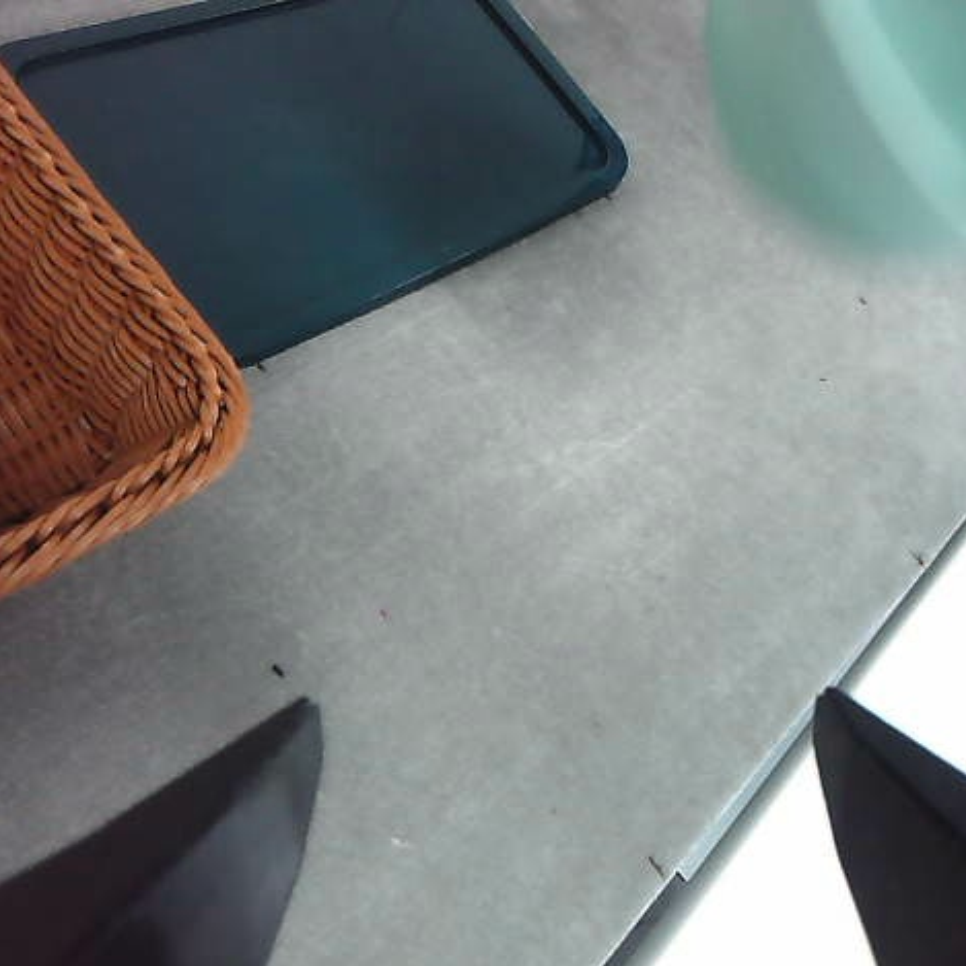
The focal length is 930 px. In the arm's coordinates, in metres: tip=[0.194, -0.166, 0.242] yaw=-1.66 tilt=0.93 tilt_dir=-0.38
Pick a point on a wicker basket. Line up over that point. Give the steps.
Wicker basket: at (110, 406)
Where the gripper would land: (330, 914)
Error right in the image ≈ -0.098 m
Error up in the image ≈ 0.154 m
Image right, in the arm's axes = (cos(yaw), sin(yaw)) = (cos(-1.66), sin(-1.66)) = (-0.089, -0.996)
Image up, in the arm's axes = (-sin(yaw), cos(yaw)) = (0.996, -0.089)
Move = error right × image right + error up × image up = -0.098 × (-0.089, -0.996) + 0.154 × (0.996, -0.089) = (0.162, 0.084) m
Goal = tip + move = (0.194, -0.166) + (0.162, 0.084) = (0.356, -0.082) m
Distance to move = √(0.162² + 0.084²) = 0.182 m
Lined up before moving (within 0.02 m)? 0.182 ≥ 0.02, so no
